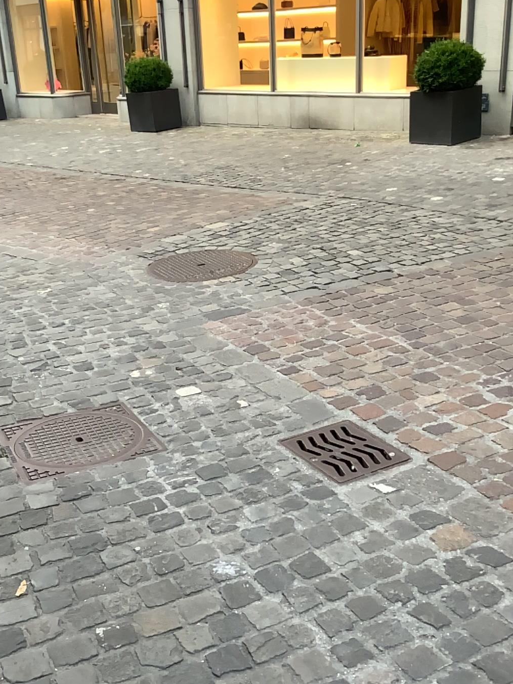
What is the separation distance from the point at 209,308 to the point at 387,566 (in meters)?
2.50

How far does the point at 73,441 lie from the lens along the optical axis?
9.61 ft

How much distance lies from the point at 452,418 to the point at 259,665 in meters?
1.44

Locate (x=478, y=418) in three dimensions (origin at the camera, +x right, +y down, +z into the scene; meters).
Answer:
(0.82, 0.28, 2.95)

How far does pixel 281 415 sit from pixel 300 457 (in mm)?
357

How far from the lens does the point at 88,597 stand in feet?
6.78

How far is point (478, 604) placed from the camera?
196cm

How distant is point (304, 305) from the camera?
4.41 meters

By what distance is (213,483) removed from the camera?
2.63m

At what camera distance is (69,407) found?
10.7ft

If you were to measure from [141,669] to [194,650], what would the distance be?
13 cm

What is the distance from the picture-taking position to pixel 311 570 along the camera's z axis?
215 cm

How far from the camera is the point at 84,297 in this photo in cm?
473

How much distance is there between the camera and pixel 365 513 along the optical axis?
2.40m

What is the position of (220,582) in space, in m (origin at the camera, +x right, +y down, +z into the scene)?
(-0.09, 0.64, 2.12)

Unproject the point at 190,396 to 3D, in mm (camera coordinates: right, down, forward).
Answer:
(-272, 224, 3328)
